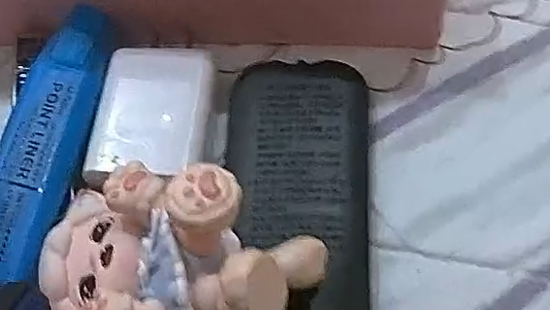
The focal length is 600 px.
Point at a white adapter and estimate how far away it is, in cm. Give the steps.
Position in the image: (155, 113)
Endpoints: (95, 116), (215, 116)
Apparent span = 215 − 95 = 120 px
Real span ≈ 3.9 cm
Distance from the camera = focal length × real span ÷ apparent span = 600 × 3.9 ÷ 120 = 19.5 cm
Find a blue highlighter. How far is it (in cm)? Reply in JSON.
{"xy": [44, 152], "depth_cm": 16.7}
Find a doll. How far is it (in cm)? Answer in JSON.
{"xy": [165, 263], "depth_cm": 13.2}
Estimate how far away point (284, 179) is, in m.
0.175
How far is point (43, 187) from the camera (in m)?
0.161
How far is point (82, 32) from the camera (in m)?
0.195
